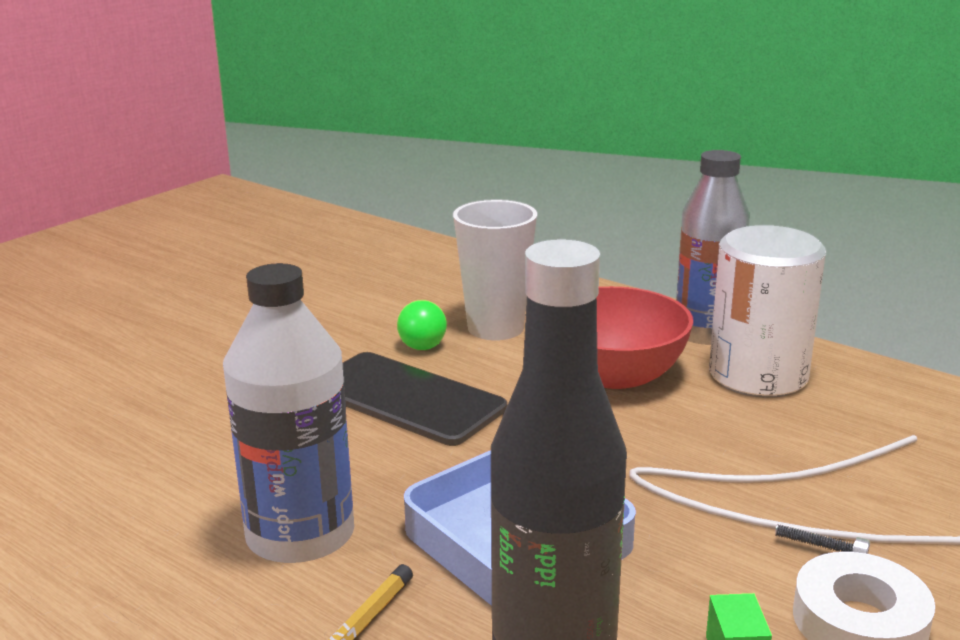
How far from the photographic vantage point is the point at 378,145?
4.444 metres

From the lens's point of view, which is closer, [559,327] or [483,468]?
[559,327]

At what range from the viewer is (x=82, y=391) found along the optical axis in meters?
0.818

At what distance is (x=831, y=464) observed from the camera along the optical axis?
2.319 ft

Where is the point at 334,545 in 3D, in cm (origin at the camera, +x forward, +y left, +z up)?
(63.6, 8.5, -13.2)

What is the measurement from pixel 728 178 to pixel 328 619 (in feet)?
1.493

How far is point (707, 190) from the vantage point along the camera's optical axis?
2.735 feet

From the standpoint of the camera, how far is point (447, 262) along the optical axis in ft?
3.417

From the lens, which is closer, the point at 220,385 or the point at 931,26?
the point at 220,385

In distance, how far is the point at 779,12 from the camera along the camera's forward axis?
3.871 metres

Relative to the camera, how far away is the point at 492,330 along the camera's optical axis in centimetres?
88.3

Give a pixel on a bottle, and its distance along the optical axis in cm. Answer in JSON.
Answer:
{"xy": [558, 465], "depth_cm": 45.0}

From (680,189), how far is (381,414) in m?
3.259

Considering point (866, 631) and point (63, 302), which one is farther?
point (63, 302)

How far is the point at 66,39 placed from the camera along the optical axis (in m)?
1.102

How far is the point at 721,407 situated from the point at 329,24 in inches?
156.27

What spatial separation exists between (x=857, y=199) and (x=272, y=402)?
11.532 ft

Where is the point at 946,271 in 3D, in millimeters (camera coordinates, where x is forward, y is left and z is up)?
(3176, -1366, 142)
